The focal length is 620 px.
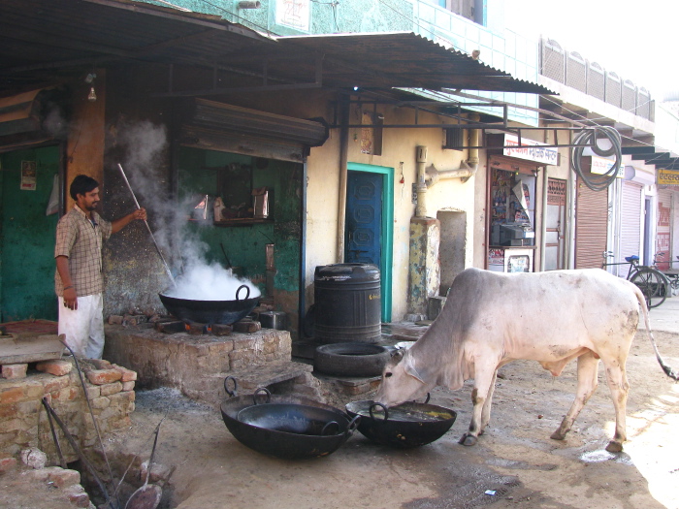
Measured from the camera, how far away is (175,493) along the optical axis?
159 inches

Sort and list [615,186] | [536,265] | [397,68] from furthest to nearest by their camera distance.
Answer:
[615,186] → [536,265] → [397,68]

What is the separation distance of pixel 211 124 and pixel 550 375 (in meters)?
4.95

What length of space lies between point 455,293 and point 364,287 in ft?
7.07

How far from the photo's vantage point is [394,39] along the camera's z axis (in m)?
4.84

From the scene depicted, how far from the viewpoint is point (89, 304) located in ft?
17.2

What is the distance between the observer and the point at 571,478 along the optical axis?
4.32m

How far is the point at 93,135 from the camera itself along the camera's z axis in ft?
19.2

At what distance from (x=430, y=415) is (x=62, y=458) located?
9.22 feet

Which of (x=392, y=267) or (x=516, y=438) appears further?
(x=392, y=267)

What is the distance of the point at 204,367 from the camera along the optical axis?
17.7 ft

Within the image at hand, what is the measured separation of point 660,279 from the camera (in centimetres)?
1495

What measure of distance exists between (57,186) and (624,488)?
18.9 feet

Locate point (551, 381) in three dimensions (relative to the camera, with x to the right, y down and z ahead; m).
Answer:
(2.49, 1.49, 7.28)

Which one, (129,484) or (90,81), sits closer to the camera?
(129,484)

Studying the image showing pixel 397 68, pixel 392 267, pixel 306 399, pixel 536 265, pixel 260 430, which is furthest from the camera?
pixel 536 265

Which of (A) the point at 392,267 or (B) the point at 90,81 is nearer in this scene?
(B) the point at 90,81

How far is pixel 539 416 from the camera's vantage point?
19.1 feet

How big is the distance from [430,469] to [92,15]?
3913 mm

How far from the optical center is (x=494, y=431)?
17.5 feet

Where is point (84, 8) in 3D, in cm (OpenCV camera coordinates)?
(-165, -160, 402)

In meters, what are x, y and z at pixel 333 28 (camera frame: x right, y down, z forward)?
(-0.08, -2.95, 8.08)

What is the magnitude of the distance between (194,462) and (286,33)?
5.33 meters
